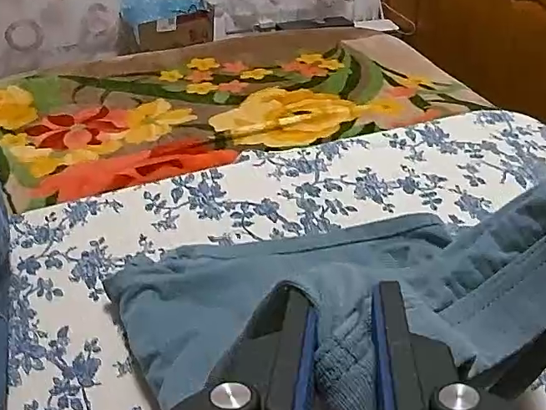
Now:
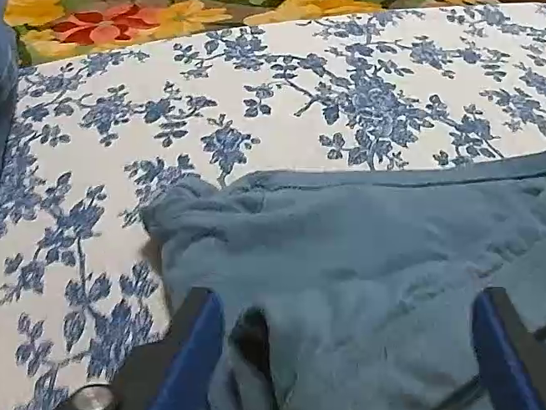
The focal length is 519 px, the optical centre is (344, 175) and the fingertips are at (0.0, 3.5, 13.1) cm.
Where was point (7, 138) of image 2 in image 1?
[7, 292]
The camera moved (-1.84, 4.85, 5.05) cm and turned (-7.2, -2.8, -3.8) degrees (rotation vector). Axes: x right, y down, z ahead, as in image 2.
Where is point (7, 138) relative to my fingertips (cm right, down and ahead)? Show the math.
Match in image 1: (7, 292)
Lens distortion: too large to triangulate
Depth by eye ≈ 25.6 cm
Right of the camera ≈ -19.7 cm
Down from the camera ≈ -2.2 cm
From the fingertips = (right, down, depth) - fingertips = (-19.7, -2.2, 25.6) - (0.0, 3.5, 13.1) = (-19.7, -5.7, 12.5) cm
Would closing now pinch that exact spot? no
